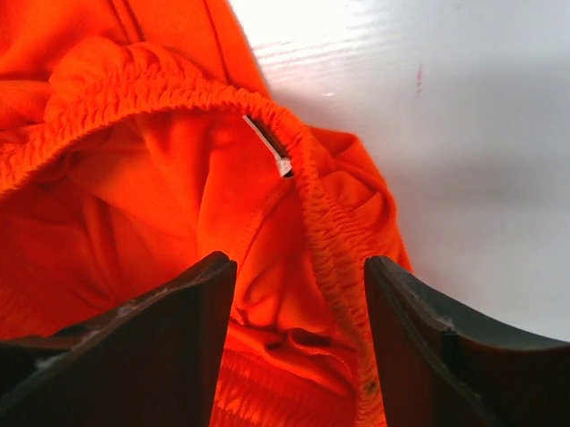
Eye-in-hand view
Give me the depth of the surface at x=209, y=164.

The depth is 18.8 cm.

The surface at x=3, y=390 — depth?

Maybe 4.2 cm.

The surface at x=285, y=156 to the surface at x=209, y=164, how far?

That's roughly 3.9 cm.

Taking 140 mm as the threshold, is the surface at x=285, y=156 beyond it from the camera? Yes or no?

Yes.

